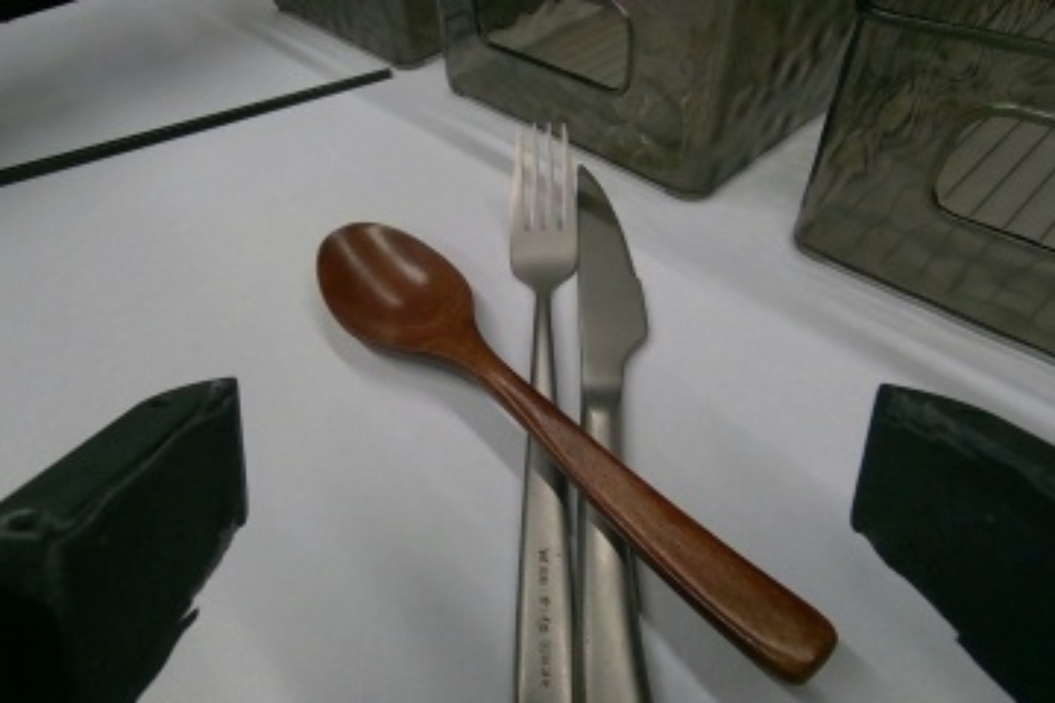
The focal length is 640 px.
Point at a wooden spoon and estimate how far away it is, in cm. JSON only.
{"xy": [394, 291], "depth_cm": 19.3}
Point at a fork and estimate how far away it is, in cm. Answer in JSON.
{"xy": [540, 206], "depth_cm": 24.1}
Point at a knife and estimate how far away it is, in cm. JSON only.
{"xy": [611, 666], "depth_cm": 13.0}
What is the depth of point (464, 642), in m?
0.140
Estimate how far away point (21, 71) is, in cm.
39.4
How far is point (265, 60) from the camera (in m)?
0.364
